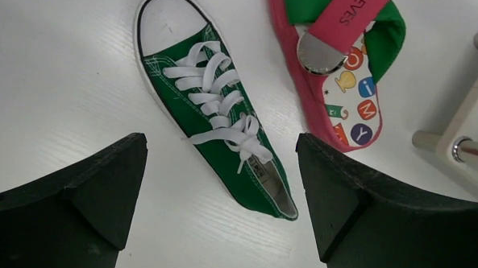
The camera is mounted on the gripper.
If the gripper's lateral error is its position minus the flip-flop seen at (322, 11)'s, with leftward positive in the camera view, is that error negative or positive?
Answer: Positive.
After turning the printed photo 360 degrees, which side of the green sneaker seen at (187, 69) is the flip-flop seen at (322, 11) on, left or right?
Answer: Right.
